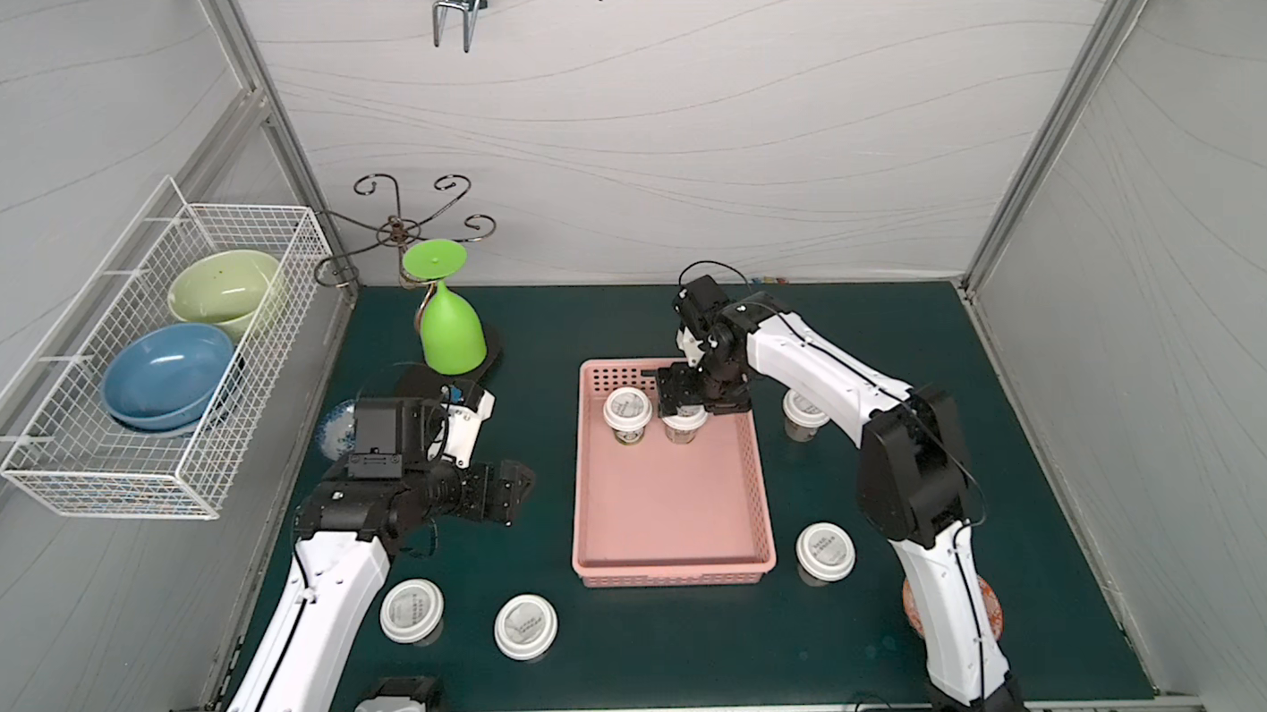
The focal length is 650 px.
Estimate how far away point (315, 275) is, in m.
0.780
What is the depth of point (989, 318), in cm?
125.8
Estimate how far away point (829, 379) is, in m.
0.643
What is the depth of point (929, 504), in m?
0.595
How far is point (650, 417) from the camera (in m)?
0.968
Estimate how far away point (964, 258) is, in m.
1.252
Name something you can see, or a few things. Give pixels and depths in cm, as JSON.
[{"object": "dark cup holder stand", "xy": [396, 231], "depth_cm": 85.1}, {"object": "green plastic goblet", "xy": [452, 337], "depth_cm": 85.4}]
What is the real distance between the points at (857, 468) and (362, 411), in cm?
46.1
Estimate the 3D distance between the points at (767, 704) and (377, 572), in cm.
51.2
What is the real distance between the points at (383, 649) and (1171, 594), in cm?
97.7
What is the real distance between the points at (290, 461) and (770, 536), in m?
0.764
